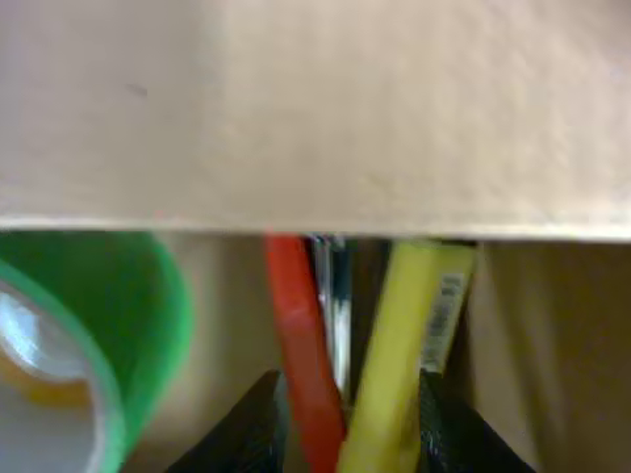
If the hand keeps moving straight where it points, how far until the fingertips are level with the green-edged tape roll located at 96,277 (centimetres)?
2.5
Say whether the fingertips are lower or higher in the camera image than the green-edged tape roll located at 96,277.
lower
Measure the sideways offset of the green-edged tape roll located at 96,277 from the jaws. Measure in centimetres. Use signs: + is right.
-6.8
